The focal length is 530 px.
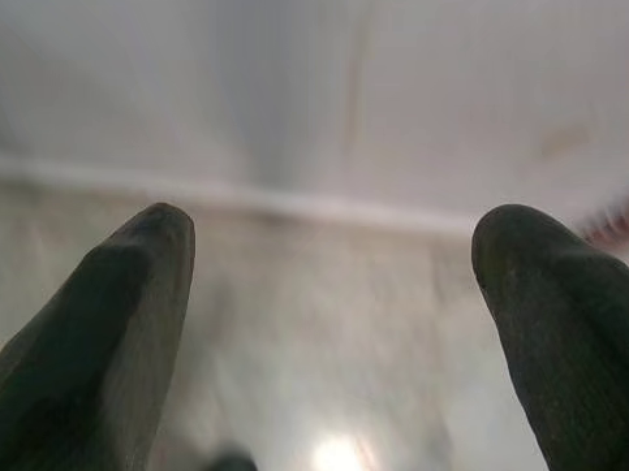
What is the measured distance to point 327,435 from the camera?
0.660 metres

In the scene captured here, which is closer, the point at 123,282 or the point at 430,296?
the point at 123,282

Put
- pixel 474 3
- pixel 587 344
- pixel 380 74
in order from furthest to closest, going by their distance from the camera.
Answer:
pixel 380 74
pixel 474 3
pixel 587 344

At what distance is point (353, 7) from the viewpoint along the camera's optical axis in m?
0.335

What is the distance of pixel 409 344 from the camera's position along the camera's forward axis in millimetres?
704

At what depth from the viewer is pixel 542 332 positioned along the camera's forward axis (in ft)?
0.257

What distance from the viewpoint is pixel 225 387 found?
2.190 ft

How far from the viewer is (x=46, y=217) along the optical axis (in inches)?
31.99

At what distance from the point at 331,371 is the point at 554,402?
0.626 meters

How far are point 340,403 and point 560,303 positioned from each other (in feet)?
2.074

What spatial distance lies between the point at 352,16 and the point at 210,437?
51.6cm

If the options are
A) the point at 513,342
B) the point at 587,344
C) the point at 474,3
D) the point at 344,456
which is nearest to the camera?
the point at 587,344

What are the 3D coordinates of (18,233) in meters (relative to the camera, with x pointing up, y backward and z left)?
(0.003, -0.810, 0.465)

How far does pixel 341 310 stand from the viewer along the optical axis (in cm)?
71.2

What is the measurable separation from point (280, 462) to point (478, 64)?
19.73 inches

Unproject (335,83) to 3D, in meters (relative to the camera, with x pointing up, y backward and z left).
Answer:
(0.121, -0.417, -0.016)

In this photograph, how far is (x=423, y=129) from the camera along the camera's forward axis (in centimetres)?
46.8

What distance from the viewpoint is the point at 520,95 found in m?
0.409

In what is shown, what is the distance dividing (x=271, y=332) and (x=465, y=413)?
262mm

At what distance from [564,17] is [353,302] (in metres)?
0.460

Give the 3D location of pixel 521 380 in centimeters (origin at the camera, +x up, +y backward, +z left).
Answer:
(-2.3, -8.7, -3.3)

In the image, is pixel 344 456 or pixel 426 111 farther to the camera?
pixel 344 456

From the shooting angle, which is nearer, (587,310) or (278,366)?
(587,310)
